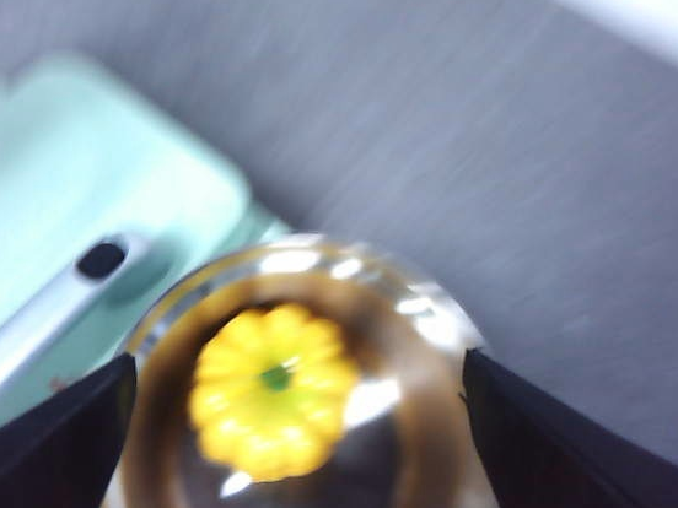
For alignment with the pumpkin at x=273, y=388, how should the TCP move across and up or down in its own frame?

0.5 in left; 3.2 in down.

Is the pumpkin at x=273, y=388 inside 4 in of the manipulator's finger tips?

Nope.

